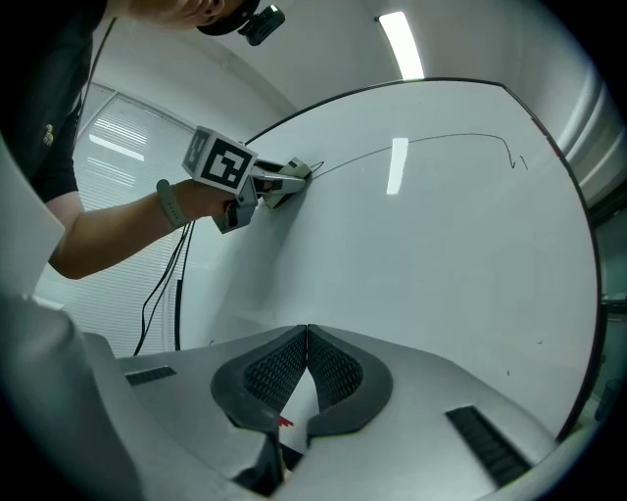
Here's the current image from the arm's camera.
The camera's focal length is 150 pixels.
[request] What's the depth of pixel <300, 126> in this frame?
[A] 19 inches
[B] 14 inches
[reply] [B] 14 inches
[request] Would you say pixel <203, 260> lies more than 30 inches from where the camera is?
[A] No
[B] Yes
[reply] [A] No
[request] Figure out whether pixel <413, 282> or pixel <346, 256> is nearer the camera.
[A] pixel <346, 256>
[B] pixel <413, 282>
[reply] [B] pixel <413, 282>
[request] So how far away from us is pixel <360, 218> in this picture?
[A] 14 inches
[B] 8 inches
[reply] [B] 8 inches
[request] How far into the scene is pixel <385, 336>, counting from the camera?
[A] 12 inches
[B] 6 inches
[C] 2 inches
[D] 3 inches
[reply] [B] 6 inches
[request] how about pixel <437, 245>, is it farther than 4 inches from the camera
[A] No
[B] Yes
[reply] [B] Yes
